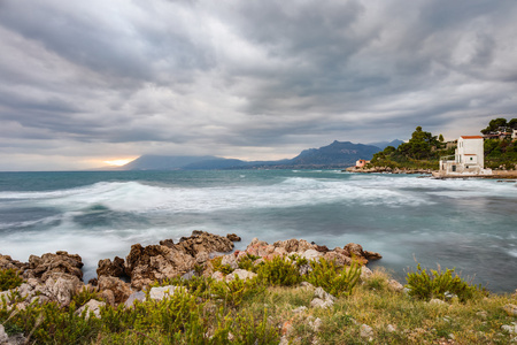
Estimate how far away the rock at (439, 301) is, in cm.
501.2
